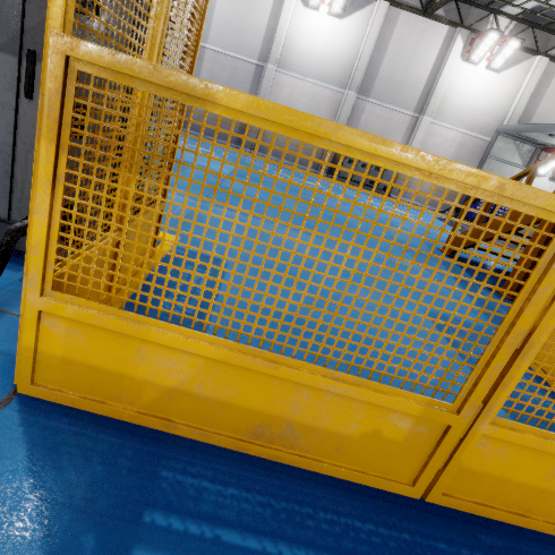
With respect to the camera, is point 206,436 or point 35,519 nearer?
point 35,519

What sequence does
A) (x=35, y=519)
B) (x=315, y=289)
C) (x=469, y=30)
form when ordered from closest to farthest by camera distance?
(x=35, y=519) → (x=315, y=289) → (x=469, y=30)

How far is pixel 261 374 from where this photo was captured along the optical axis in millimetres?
1622

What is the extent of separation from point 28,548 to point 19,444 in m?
0.41

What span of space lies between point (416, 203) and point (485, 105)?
548cm

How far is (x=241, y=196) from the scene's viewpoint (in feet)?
4.34

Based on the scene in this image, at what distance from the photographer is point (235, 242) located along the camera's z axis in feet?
14.7

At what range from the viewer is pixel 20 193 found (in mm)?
2494

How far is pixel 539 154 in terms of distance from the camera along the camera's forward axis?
16.8 metres

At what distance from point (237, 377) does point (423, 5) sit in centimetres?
2041

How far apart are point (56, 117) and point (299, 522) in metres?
1.81

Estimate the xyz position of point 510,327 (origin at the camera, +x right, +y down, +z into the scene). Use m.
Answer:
(0.93, 0.20, 1.53)

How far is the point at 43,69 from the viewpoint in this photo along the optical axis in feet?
3.79

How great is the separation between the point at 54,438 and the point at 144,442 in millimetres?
362

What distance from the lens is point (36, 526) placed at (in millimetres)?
1218

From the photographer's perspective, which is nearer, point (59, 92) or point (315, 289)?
point (59, 92)

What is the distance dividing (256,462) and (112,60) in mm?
1743

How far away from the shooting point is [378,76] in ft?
56.3

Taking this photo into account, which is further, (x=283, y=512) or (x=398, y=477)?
(x=398, y=477)

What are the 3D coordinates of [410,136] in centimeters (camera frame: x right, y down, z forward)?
(665, -717, 1828)

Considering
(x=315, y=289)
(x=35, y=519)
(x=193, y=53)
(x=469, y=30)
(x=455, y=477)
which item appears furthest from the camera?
(x=469, y=30)

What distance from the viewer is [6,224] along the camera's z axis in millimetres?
2608

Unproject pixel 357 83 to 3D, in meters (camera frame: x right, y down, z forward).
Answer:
(3.78, -9.35, 17.06)
